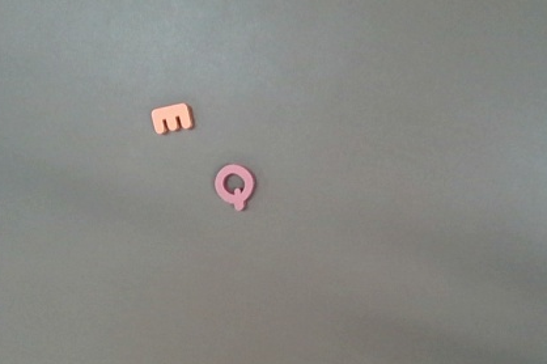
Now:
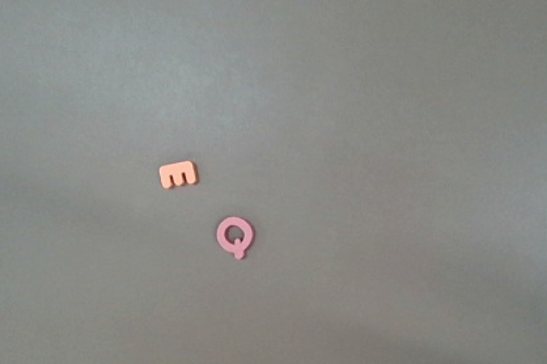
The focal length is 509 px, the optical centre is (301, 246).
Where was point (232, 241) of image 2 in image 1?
[231, 191]
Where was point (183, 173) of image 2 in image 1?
[178, 117]
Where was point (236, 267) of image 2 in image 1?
[236, 220]
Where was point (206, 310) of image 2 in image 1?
[204, 266]
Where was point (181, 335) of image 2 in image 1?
[179, 293]
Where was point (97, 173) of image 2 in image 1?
[85, 118]
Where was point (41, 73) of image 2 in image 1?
[19, 7]
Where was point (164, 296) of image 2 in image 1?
[160, 251]
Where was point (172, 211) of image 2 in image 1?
[166, 159]
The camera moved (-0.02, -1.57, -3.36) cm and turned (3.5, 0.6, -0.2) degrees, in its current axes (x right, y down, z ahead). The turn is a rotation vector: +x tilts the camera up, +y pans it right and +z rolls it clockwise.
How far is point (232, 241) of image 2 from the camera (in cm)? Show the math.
Match in image 1: (231, 191)
Lens distortion: small
With the camera's turn undone = (231, 191) rotated by (-3.5, -0.6, 0.2) degrees = (226, 222)
Shift in y = 222 - 241 = -19 px
Pixels from centre = 222 - 246 = -24 px
Depth = (focal length × move down - pixels from centre × move ahead) / shift = (509 × (-1.57) - (-24) × (-3.36)) / (-19) = (-799.13 - 80.64) / (-19) = -879.77 / (-19) = 46.3 cm
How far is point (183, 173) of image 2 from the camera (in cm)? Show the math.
Match in image 1: (178, 117)
Lens distortion: small
With the camera's turn undone = (178, 117) rotated by (-3.5, -0.6, 0.2) degrees = (174, 149)
Shift in y = 149 - 173 = -24 px
Pixels from centre = 149 - 246 = -97 px
Depth = (focal length × move down - pixels from centre × move ahead) / shift = (509 × (-1.57) - (-97) × (-3.36)) / (-24) = (-799.13 - 325.92) / (-24) = -1125.05 / (-24) = 46.9 cm
